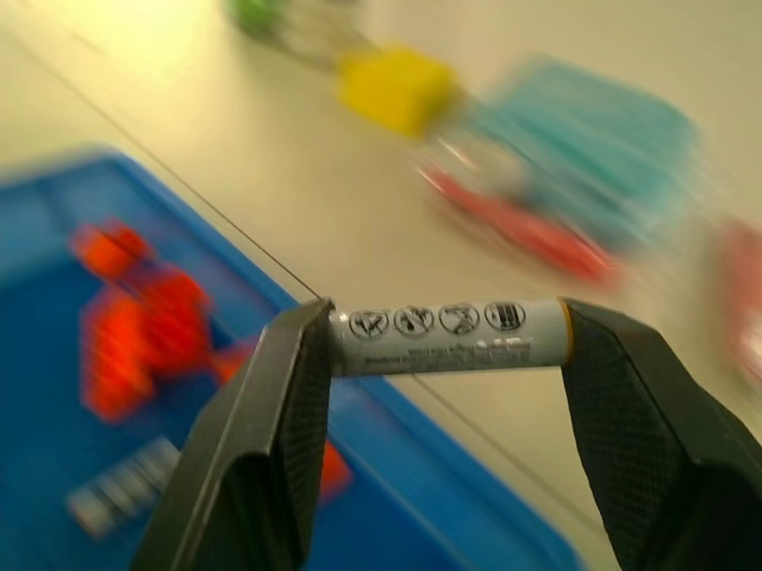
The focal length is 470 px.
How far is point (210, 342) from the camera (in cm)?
24.5
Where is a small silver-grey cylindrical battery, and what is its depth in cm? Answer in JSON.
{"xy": [501, 333], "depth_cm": 9.0}
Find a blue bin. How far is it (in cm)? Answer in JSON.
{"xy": [422, 506], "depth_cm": 21.2}
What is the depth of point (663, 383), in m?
0.064
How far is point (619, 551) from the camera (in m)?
0.069
